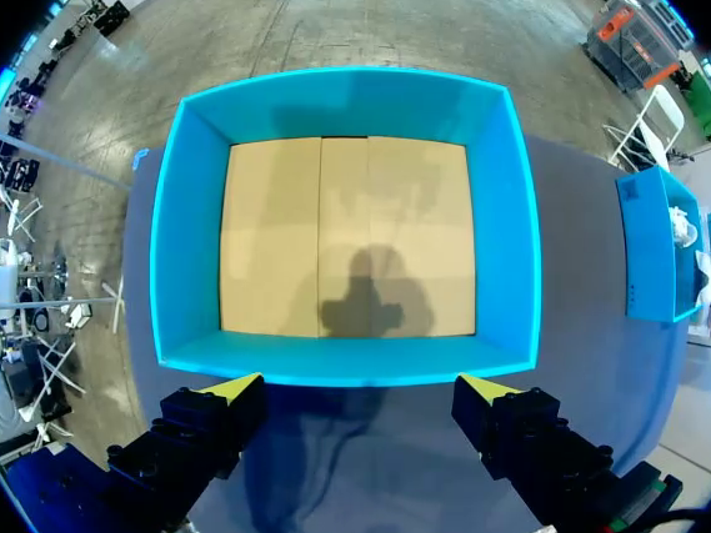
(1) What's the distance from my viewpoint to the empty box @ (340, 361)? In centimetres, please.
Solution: I'd estimate 24.1cm.
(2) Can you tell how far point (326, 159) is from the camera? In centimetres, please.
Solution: 34.5cm or so.
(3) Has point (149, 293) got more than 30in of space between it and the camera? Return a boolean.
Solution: false
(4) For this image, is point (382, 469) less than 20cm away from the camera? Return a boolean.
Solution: false
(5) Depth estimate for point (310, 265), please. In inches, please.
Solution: I'd estimate 13.4in.
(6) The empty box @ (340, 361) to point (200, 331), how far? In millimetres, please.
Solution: They're about 186mm apart.
